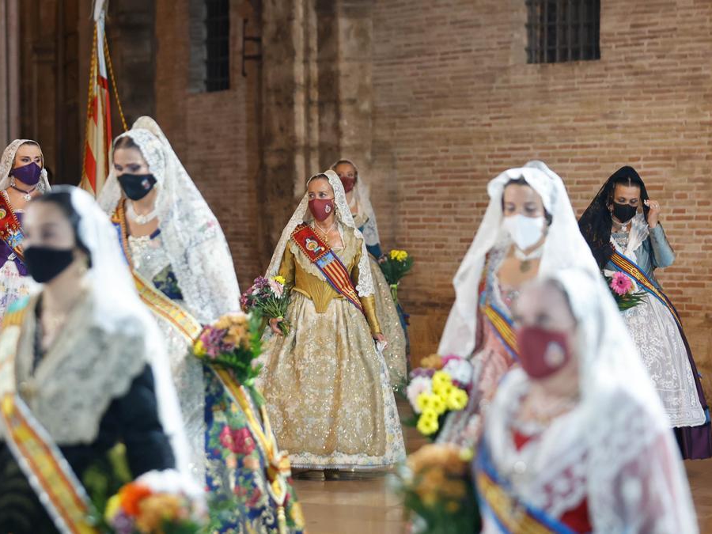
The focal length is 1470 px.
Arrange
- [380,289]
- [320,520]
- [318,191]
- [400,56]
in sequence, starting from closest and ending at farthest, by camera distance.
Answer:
1. [320,520]
2. [318,191]
3. [380,289]
4. [400,56]

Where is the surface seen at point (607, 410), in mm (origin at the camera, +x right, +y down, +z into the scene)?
(616, 351, 3612)

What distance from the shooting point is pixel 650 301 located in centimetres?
961

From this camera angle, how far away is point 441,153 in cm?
1451

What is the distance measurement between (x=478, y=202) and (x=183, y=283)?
8475 mm

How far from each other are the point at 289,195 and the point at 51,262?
10.9 meters

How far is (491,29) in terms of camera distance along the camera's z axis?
14097 millimetres

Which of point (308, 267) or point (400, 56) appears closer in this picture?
point (308, 267)

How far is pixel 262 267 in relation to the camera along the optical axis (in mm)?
15541

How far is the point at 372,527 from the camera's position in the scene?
25.1ft

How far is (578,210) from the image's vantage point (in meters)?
13.6

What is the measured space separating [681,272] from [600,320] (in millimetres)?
9333

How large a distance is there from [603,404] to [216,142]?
44.1ft

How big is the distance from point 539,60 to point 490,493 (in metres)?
10.6

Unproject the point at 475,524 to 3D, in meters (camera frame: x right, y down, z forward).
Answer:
(0.34, 0.72, 4.12)

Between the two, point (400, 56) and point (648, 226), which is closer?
point (648, 226)

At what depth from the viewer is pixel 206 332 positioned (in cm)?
583

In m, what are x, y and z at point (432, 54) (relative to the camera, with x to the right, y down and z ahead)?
(0.75, -2.11, 14.52)

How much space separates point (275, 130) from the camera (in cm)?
1506

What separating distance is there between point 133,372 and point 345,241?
538 cm

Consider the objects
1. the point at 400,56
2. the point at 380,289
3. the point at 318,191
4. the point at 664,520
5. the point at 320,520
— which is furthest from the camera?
the point at 400,56

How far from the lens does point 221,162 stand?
1667cm

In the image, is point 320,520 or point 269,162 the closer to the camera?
point 320,520
